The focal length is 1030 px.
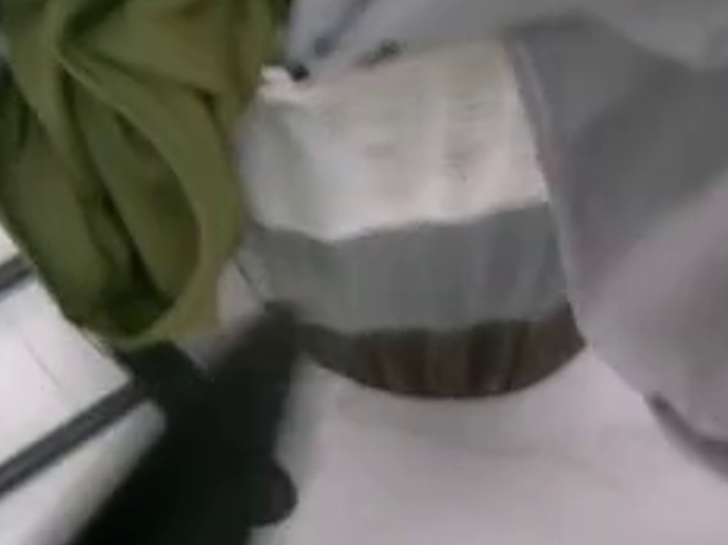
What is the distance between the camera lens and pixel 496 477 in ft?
2.536

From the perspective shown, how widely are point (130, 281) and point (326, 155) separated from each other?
102 mm

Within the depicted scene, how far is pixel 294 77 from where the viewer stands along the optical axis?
40.4 centimetres

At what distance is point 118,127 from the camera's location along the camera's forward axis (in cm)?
38.9

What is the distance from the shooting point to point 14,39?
389 millimetres

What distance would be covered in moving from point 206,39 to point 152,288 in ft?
0.445

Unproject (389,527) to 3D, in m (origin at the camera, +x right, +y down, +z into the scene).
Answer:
(0.021, 0.189, 0.755)

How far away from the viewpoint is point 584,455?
78.2cm

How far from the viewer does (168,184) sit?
412 mm

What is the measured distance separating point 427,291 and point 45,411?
347 mm

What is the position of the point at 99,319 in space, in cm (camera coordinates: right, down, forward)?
(-11.1, 2.2, 47.4)

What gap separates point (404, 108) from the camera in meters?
0.433

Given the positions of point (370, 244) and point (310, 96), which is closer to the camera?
point (310, 96)

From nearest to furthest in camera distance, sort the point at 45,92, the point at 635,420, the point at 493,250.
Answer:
the point at 45,92
the point at 493,250
the point at 635,420

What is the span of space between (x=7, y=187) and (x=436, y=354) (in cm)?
34.0

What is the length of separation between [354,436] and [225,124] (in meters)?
0.446

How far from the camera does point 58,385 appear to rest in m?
0.821

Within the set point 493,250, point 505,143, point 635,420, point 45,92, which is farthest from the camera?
point 635,420

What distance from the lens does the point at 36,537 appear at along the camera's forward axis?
2.474ft

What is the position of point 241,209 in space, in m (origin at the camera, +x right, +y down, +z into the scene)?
(-0.044, -0.023, 0.410)

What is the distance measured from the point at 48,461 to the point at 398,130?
45.6 centimetres

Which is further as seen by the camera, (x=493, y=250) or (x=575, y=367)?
(x=575, y=367)
